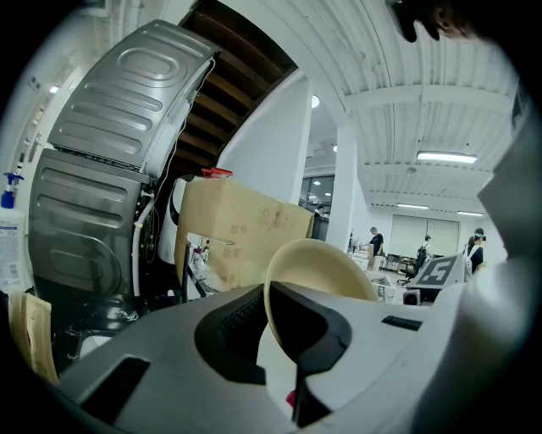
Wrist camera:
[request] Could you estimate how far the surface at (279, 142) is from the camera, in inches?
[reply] 41.2
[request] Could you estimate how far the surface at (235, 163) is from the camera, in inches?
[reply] 61.2
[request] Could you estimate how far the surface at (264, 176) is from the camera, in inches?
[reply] 43.0
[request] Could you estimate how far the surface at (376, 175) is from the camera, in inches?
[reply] 106.1
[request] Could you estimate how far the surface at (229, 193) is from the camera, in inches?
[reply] 12.9
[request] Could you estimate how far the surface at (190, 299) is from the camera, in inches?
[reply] 8.5
